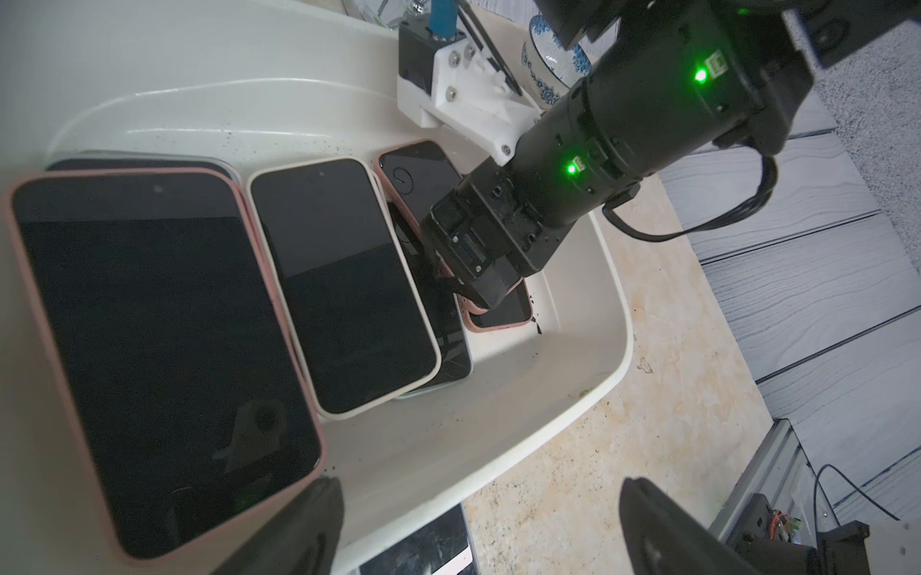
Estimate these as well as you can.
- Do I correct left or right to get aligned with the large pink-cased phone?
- Left
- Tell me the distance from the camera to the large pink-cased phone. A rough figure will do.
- 5 inches
